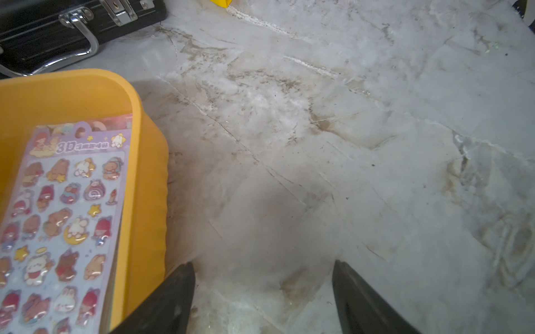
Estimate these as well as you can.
How far vertically does the briefcase at (43,31) sit from the gripper's forward line, in the gripper's own frame (cm)?
=> up by 12.2 cm
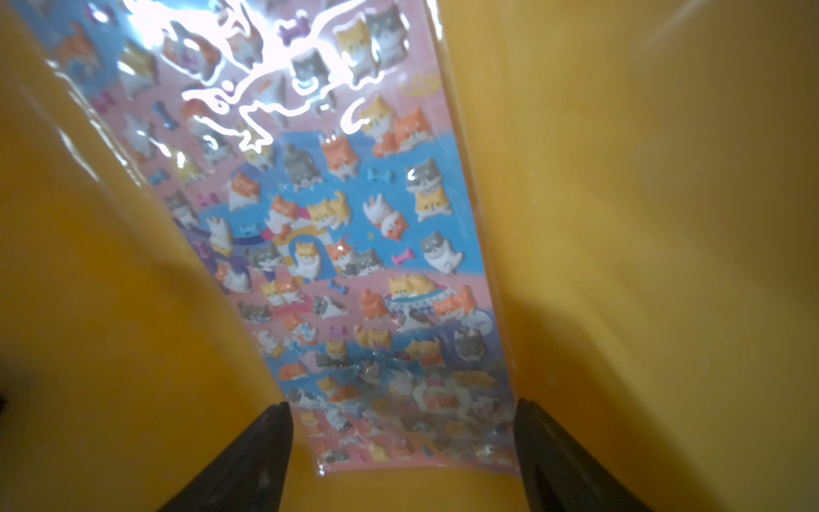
How far vertically does the sheet at (354,266) sit from the gripper's forward line, in the gripper's own frame (cm)?
=> up by 4.0 cm
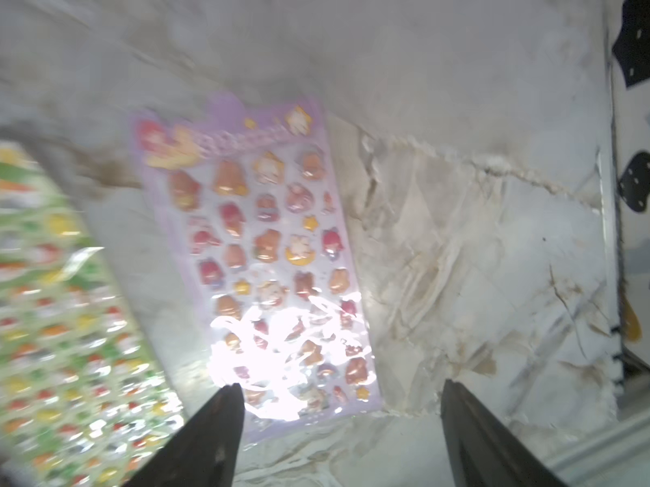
How far vertically does the purple sticker sheet at (262,236) sit from the gripper's forward line, in the gripper's own frame (cm)?
=> up by 2.2 cm
